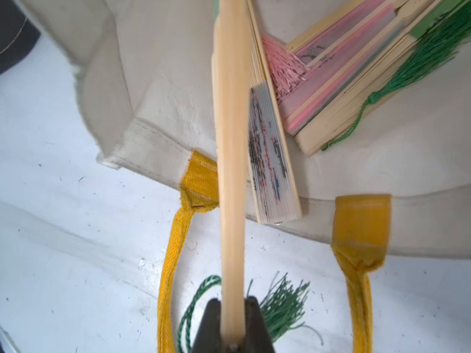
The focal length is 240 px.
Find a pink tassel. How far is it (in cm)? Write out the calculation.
Position in the image: (286, 68)
Endpoints: (269, 67), (300, 59)
Span in pixels = √((300 − 269)² + (67 − 59)²) = 32 px
True span ≈ 2.4 cm
Distance = focal length × true span / span in pixels = 240 × 2.4 / 32 = 18.0 cm
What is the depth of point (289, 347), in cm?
19.8
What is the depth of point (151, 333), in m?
0.213
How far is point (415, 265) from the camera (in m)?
0.195
